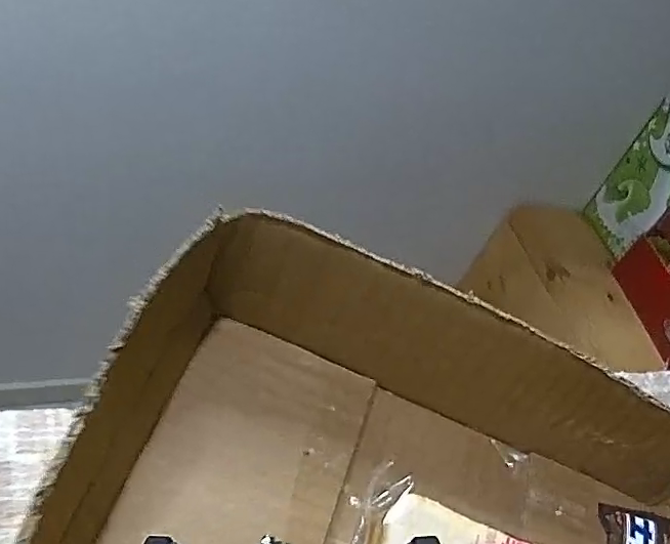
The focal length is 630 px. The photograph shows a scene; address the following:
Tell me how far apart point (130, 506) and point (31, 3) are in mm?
455

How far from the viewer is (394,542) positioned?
19.7cm

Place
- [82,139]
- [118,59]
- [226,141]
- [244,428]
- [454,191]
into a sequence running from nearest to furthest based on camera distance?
[244,428], [118,59], [82,139], [226,141], [454,191]

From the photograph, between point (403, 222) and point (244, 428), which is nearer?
point (244, 428)

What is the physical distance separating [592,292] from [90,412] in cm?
77.0

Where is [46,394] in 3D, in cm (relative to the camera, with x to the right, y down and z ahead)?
(-44.5, 17.8, 88.6)

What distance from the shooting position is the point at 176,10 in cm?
52.4

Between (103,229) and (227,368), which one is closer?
(227,368)

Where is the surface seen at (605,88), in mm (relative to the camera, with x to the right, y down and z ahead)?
(347, -248, 740)

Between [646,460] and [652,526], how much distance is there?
3.2 centimetres

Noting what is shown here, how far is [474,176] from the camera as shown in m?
0.808

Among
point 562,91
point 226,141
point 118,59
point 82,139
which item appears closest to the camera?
point 118,59

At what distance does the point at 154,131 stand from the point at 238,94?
92 mm

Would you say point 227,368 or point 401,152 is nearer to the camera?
point 227,368

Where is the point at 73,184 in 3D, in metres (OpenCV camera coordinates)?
(-0.275, -0.101, 0.630)

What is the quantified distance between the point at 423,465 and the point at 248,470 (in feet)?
0.255

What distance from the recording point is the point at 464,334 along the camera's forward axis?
0.254 meters

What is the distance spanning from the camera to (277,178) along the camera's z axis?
0.718 meters

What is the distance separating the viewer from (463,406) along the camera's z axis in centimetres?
27.4

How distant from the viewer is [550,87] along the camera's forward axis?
718mm

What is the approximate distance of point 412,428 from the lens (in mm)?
269

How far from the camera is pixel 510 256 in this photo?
2.901 feet

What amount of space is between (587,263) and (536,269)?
0.293 ft
